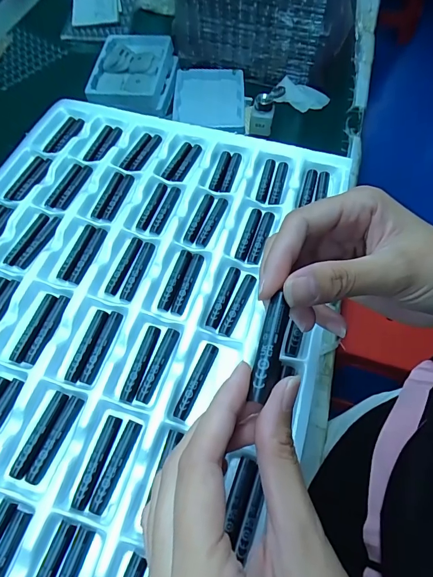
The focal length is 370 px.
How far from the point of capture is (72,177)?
14.04 inches

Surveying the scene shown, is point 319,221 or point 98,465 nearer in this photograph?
point 319,221

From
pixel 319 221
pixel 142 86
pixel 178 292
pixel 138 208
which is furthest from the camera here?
pixel 142 86

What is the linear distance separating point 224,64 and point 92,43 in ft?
1.26

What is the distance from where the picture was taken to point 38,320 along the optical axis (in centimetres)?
27.8

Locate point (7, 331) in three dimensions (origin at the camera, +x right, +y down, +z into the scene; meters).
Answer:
(-0.153, 0.031, 0.273)

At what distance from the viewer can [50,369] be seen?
25.8 centimetres

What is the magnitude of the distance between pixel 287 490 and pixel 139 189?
0.28 metres

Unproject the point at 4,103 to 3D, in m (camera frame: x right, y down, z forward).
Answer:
(-0.524, -0.458, 0.919)

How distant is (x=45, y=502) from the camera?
8.70 inches

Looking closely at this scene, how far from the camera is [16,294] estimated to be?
0.28m

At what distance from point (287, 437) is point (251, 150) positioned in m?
0.29

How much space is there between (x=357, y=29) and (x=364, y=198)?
1195 millimetres

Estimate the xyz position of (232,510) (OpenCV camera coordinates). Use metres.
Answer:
(0.009, 0.133, 0.222)

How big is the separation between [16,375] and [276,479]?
19.9 cm

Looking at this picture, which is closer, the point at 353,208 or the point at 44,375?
the point at 353,208

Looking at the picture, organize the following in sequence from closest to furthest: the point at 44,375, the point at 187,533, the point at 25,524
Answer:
the point at 187,533 → the point at 25,524 → the point at 44,375

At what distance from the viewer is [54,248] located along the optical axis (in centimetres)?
31.0

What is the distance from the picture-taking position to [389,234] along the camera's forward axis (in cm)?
19.9

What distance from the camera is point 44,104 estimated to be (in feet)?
3.12

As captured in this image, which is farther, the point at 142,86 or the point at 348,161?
the point at 142,86

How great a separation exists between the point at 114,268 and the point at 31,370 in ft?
0.32

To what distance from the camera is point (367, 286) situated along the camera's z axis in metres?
0.19
